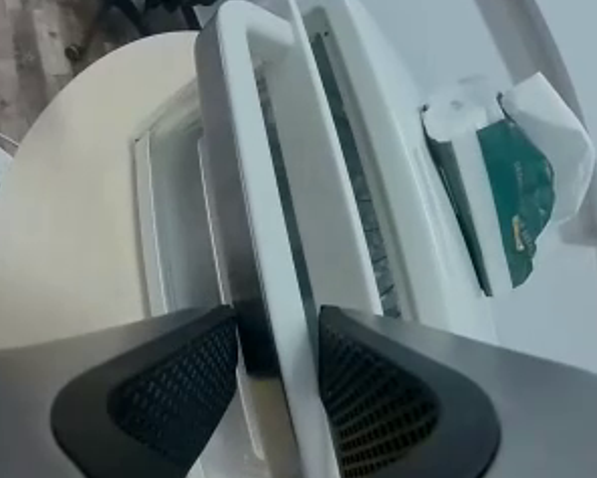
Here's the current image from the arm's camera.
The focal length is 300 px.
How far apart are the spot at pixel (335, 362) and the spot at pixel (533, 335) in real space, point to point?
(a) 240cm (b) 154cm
b

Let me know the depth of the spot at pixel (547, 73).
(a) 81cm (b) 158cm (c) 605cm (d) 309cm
a

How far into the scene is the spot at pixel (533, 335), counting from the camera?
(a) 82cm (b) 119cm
b

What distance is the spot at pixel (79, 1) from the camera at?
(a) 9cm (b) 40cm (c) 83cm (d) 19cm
c

